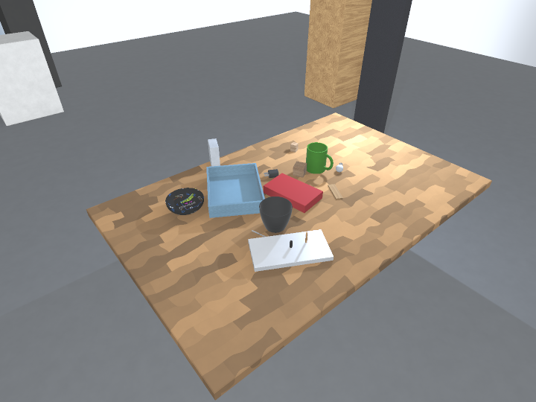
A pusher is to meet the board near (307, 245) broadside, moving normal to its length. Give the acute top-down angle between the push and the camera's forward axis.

about 11°

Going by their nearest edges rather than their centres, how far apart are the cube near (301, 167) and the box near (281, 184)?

about 1.8 in

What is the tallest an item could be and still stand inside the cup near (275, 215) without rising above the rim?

about 2.8 in

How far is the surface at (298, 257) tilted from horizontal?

about 1°

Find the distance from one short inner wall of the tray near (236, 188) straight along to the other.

about 8.2 in

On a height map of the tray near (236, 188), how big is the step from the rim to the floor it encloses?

about 1.5 in

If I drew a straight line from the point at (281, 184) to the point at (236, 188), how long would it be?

about 6.0 in

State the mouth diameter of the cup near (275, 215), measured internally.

about 3.6 in

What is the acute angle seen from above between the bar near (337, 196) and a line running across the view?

about 78°

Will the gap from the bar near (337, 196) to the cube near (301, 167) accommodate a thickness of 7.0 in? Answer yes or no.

no

